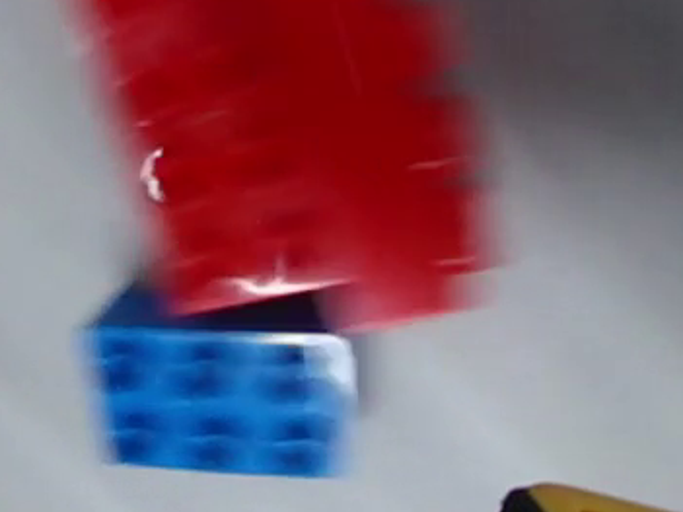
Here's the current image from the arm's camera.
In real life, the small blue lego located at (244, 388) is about 47 mm long.
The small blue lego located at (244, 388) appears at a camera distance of 141 mm.
